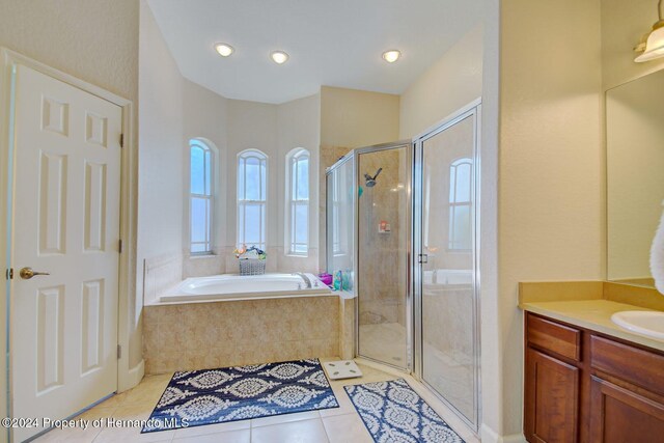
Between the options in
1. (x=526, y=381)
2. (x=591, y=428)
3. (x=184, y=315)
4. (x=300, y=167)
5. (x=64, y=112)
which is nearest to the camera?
(x=591, y=428)

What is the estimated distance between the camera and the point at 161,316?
2.29m

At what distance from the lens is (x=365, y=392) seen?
2049 millimetres

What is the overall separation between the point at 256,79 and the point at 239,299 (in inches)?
96.9

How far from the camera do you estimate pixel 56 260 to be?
1.67 meters

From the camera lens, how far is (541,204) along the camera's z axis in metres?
1.49

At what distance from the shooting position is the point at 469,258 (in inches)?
71.6

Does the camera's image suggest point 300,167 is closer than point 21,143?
No

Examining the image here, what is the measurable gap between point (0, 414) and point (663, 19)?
12.4 feet

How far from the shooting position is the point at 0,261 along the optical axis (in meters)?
1.48

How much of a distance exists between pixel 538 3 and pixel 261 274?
11.4 feet

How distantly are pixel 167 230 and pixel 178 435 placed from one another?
1779mm

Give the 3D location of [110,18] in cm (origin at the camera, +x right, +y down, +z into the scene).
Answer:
(-153, -140, 196)

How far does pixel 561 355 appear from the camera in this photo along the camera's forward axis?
128cm

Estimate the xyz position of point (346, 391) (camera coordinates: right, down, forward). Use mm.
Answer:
(101, 1232, 2059)

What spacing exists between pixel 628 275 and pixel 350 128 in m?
2.79

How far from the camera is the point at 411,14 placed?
2191 mm

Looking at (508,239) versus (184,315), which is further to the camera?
(184,315)

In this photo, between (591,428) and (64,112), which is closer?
(591,428)

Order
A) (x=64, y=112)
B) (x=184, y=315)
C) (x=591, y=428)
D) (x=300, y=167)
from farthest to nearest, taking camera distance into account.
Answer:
(x=300, y=167) → (x=184, y=315) → (x=64, y=112) → (x=591, y=428)

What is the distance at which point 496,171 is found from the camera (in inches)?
57.7

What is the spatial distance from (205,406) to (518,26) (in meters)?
2.91

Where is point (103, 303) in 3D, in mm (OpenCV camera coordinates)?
(-1544, 553, 1920)
